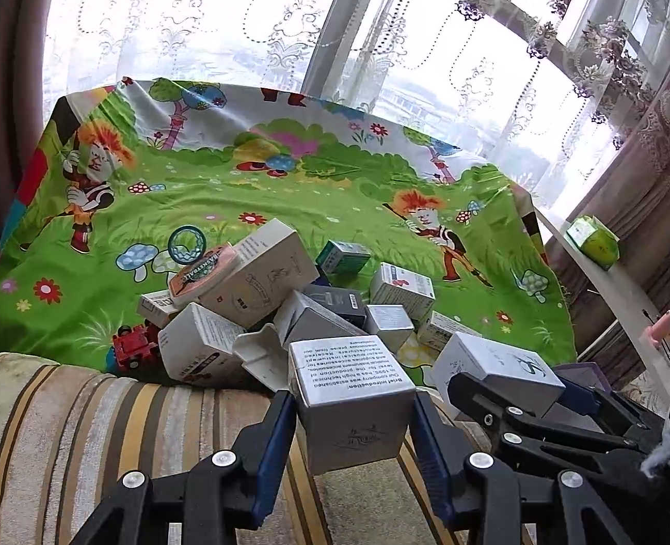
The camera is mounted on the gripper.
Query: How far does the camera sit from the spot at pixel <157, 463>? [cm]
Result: Around 11.6 centimetres.
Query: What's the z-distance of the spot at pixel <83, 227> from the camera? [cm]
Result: Maybe 29.8 centimetres.
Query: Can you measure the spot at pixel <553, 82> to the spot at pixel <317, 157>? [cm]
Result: ~70.8 centimetres
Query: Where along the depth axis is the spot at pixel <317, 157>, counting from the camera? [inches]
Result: 24.5 inches from the camera.
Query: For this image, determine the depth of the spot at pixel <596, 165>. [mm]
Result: Estimated at 771 millimetres.
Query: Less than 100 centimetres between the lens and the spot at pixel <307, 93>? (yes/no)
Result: Yes.
